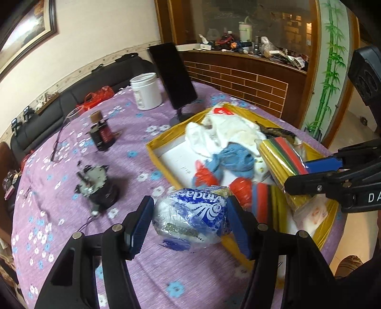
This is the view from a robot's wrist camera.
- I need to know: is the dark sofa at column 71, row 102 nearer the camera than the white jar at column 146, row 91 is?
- no
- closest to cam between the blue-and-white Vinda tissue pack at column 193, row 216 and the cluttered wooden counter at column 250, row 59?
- the blue-and-white Vinda tissue pack
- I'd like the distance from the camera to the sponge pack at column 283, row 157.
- roughly 0.128 m
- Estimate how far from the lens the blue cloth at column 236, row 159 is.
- roughly 0.204 m
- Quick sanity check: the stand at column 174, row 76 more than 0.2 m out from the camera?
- yes
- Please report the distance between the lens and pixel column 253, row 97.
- roughly 0.879 m
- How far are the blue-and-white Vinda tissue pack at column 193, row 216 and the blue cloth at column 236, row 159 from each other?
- roughly 0.128 m
